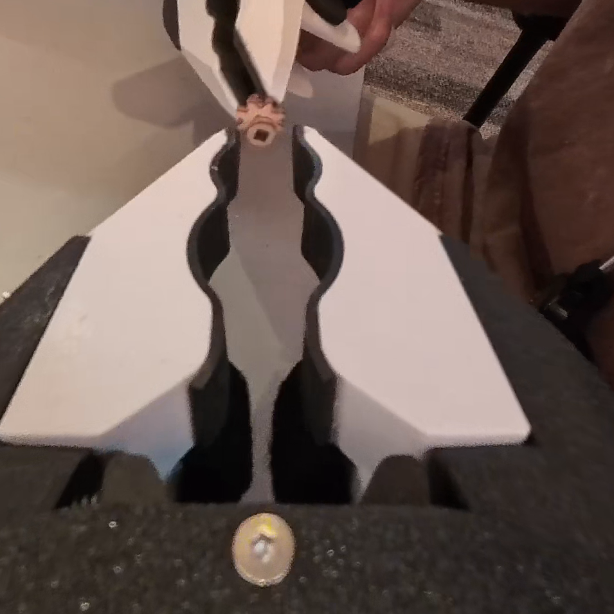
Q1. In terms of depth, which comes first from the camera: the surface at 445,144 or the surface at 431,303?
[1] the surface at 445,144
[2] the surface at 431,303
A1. [2]

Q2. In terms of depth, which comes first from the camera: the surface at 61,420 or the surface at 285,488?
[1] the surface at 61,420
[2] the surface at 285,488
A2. [1]

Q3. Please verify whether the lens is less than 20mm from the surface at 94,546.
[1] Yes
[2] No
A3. [2]

